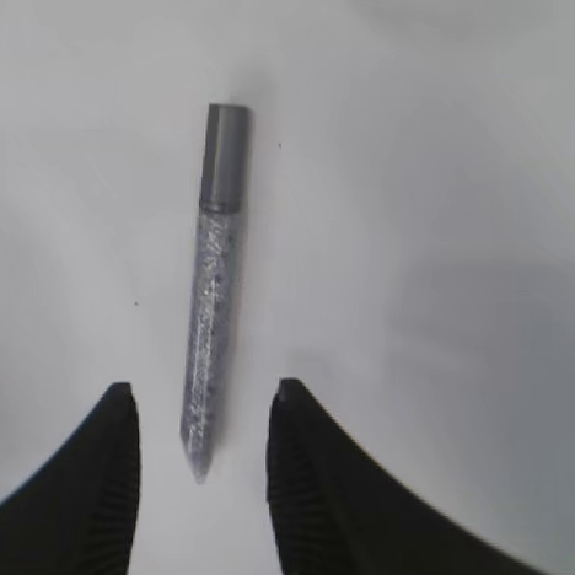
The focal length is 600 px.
From where the picture was taken, the glitter glue pen located at <213, 295> is about 0.200 m away.
The overall length of the glitter glue pen located at <213, 295> works out to 0.137 m.
To grasp the glitter glue pen located at <213, 295>, the gripper must open about 0.016 m.
